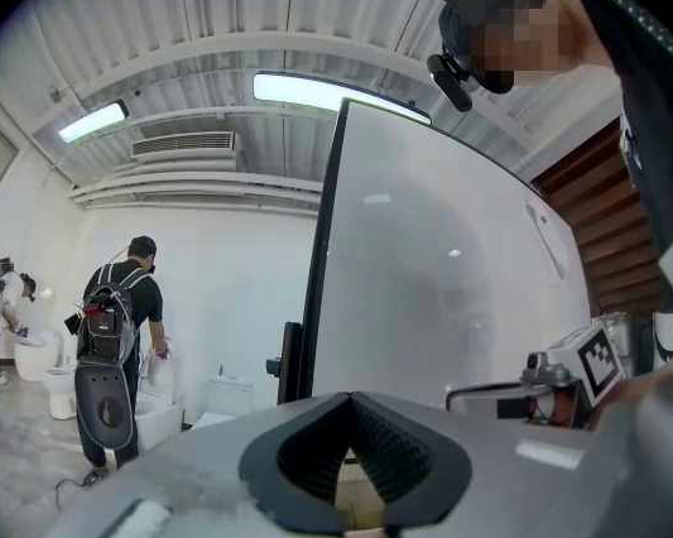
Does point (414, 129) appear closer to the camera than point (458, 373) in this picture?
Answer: No.
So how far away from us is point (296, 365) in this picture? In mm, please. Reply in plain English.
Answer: 202 mm or so.
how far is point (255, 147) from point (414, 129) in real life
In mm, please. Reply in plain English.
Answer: approx 1847 mm
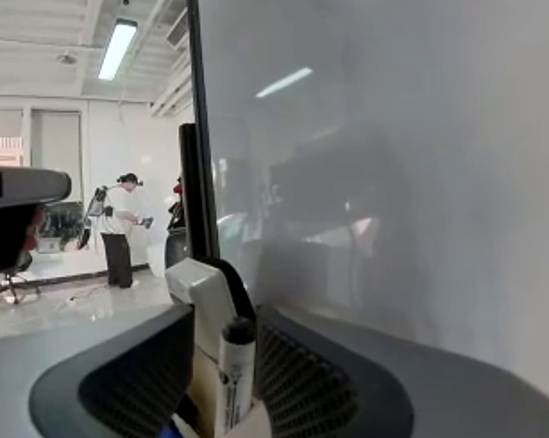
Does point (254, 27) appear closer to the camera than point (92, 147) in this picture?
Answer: Yes.
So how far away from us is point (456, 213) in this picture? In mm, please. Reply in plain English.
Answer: 107 mm or so.
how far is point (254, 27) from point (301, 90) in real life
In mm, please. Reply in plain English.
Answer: approx 70 mm
